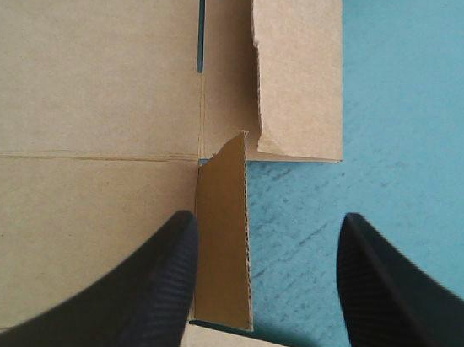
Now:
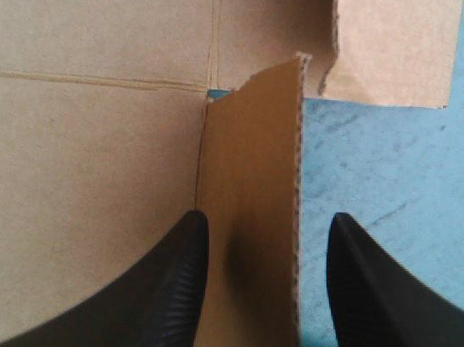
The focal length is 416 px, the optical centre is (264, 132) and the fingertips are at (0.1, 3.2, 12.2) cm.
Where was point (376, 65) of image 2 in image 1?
[284, 135]
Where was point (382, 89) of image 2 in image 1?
[290, 147]
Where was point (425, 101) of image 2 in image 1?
[321, 155]
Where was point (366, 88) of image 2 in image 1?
[280, 147]
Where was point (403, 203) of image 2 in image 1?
[325, 223]
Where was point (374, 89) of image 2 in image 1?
[285, 147]
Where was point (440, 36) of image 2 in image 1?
[326, 120]
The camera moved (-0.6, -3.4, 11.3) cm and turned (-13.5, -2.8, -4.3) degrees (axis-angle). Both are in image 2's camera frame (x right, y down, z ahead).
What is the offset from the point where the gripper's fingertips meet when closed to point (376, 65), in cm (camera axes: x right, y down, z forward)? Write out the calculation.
Match in image 1: (284, 135)
Lens distortion: small
Without the rotation = (284, 135) rotated by (13.5, 2.8, 4.3) degrees = (309, 38)
Shift in x = 309 − 376 = -67 px
Pixels from centre = 309 − 264 = 45 px
Depth = (focal length × move right − pixels from centre × move ahead) / shift = (416 × (-0.6) − 45 × 11.3) / (-67) = (-249.6 − 508.5) / (-67) = -758.1 / (-67) = 11.3 cm
Right of the camera = (x − centre x) × depth / focal length = (376 − 264) × 11.3 / 416 = 3.0 cm
Down from the camera = (y − centre y) × depth / focal length = (65 − 132) × 11.3 / 416 = -1.8 cm
Offset = (right, down, depth) − fingertips = (3.0, -1.8, 11.3) − (0.1, 3.2, 12.2) = (2.9, -5.0, -0.9) cm
If I closed now, would that point be between the fingertips? no
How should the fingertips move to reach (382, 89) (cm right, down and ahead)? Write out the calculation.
Match in image 1: (290, 147)
Lens distortion: small
Without the rotation = (290, 147) rotated by (13.5, 2.8, 4.3) degrees = (314, 51)
Shift in x = 314 − 382 = -68 px
Pixels from centre = 314 − 264 = 50 px
Depth = (focal length × move right − pixels from centre × move ahead) / shift = (416 × (-0.6) − 50 × 11.3) / (-68) = (-249.6 − 565) / (-68) = -814.6 / (-68) = 12.0 cm
Right of the camera = (x − centre x) × depth / focal length = (382 − 264) × 12.0 / 416 = 3.4 cm
Down from the camera = (y − centre y) × depth / focal length = (89 − 132) × 12.0 / 416 = -1.2 cm
Offset = (right, down, depth) − fingertips = (3.4, -1.2, 12.0) − (0.1, 3.2, 12.2) = (3.3, -4.4, -0.2) cm
If I closed now, would that point be between the fingertips? no
